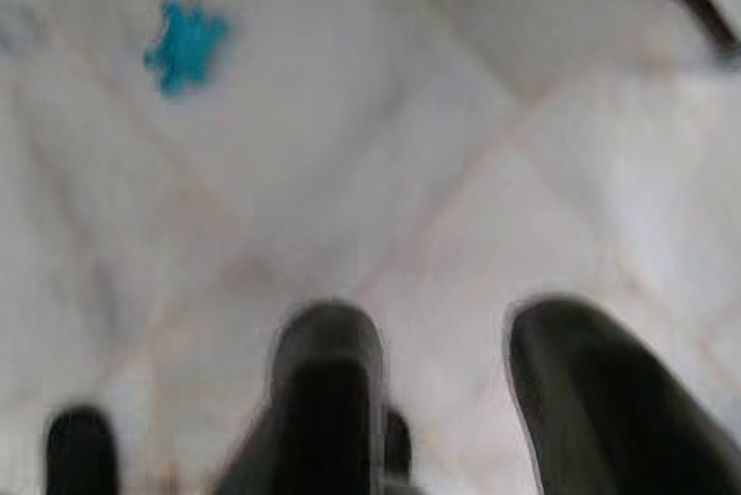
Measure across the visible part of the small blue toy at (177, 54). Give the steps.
Real span ≈ 9.1 cm
Edge pixels: (161, 91), (201, 5)
Span in pixels = sqrt((201 - 161)^2 + (91 - 5)^2) = 95 px
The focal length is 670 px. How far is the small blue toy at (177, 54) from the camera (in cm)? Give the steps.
Distance = focal length * real span / span in pixels = 670 * 9.1 / 95 = 64.2 cm
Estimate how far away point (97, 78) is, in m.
0.650
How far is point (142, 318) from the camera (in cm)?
64.1
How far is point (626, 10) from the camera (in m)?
0.638
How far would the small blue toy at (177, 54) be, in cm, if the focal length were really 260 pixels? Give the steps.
Distance = focal length * real span / span in pixels = 260 * 9.1 / 95 = 24.9 cm
